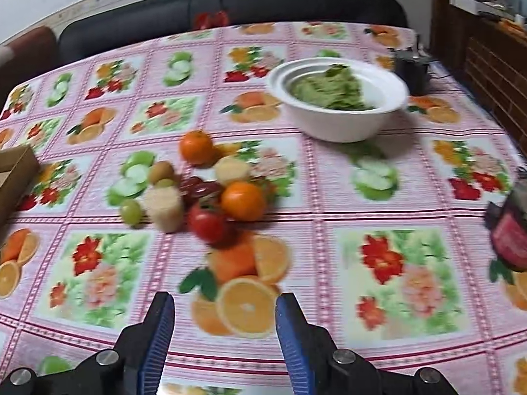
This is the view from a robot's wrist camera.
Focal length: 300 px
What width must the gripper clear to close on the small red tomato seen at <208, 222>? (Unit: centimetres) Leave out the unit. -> 3.5
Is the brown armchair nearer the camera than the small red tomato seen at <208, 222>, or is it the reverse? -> small red tomato
